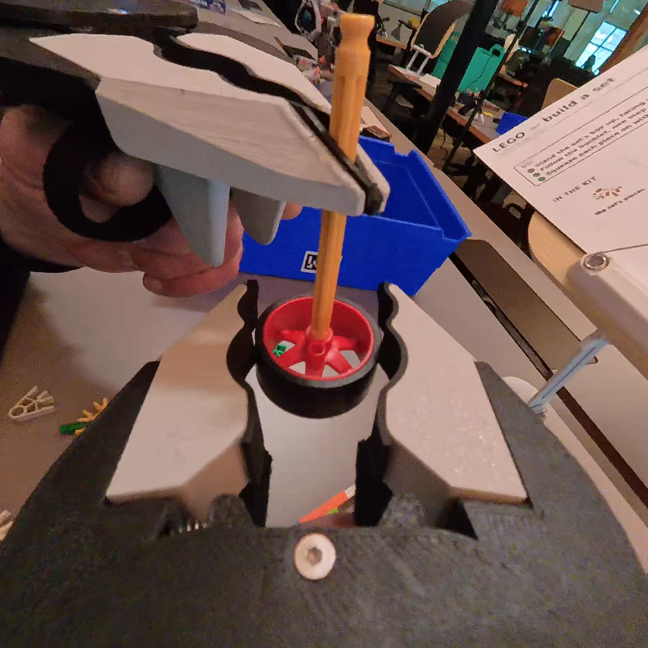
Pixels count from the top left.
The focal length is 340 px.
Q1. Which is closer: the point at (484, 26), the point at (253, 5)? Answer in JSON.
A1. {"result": "point at (484, 26)"}

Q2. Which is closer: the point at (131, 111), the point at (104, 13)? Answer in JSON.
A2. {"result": "point at (131, 111)"}

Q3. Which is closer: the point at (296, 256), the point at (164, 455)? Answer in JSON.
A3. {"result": "point at (164, 455)"}

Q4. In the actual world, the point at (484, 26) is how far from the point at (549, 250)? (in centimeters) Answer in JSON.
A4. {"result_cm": 90.5}

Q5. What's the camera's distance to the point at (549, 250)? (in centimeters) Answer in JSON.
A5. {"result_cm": 23.5}

